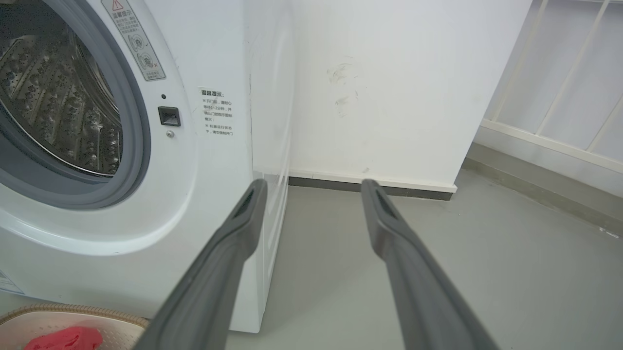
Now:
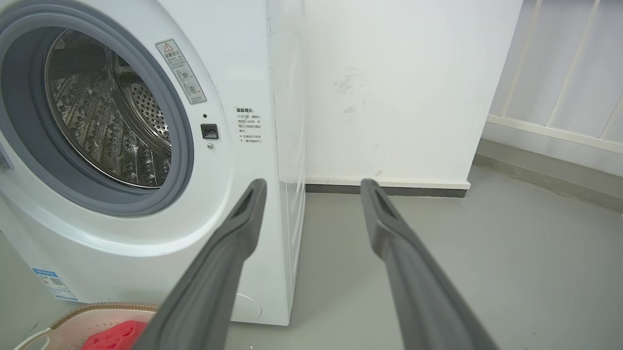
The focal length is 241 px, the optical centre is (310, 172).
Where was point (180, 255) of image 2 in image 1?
[137, 256]
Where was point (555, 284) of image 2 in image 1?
[534, 296]
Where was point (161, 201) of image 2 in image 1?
[114, 194]
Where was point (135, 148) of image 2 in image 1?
[99, 127]
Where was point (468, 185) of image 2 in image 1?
[455, 189]
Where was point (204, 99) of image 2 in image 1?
[162, 75]
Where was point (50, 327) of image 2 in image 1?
out of view
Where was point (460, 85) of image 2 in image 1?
[458, 85]
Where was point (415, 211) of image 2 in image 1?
[400, 212]
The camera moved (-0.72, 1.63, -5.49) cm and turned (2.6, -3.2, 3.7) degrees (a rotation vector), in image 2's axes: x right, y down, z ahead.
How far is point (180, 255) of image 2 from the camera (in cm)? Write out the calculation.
In image 1: (137, 256)
Lens distortion: small
With the camera's turn undone = (137, 256) rotated by (-2.6, 3.2, -3.7) degrees = (160, 276)
Shift in y = 276 − 255 = 21 px
Pixels from centre = 276 − 172 = 104 px
Depth = (focal length × move down − pixels from centre × move ahead) ÷ shift = (241 × 1.63 − 104 × (-5.49)) ÷ 21 = (392.83 − (-570.96)) ÷ 21 = 963.79 ÷ 21 = 45.9 cm
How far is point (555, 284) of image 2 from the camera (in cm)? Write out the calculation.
In image 1: (534, 296)
Lens distortion: too large to triangulate
Estimated depth ≈ 65.0 cm
